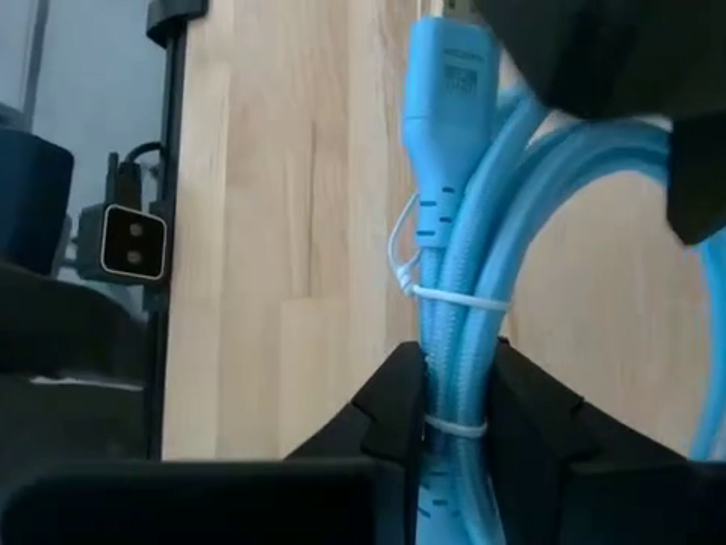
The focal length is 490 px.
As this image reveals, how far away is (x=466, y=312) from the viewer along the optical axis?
89mm

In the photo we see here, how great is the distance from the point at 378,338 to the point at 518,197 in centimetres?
17.0

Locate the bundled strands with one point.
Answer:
[452,371]

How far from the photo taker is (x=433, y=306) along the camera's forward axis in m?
0.091

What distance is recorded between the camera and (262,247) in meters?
0.285

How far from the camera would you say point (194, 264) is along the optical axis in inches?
11.86

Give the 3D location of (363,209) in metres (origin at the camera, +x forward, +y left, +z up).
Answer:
(0.266, -0.001, 0.034)

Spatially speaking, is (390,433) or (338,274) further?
(338,274)

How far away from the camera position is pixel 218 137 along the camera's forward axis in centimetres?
30.7

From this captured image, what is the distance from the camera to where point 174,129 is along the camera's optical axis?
1.050 ft

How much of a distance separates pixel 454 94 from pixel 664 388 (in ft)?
0.595

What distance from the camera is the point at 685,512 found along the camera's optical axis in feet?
0.116

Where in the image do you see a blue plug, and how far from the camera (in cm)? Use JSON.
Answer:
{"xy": [451, 76], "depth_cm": 8.9}

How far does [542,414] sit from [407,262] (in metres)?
0.184

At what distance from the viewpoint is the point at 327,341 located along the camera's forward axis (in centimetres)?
26.3

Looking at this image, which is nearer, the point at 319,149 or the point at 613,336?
the point at 613,336

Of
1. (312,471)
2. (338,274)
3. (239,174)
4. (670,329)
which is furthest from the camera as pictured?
(239,174)

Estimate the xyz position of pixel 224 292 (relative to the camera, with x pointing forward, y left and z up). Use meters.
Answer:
(0.291, 0.080, -0.012)

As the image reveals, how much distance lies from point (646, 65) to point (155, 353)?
11.79 inches
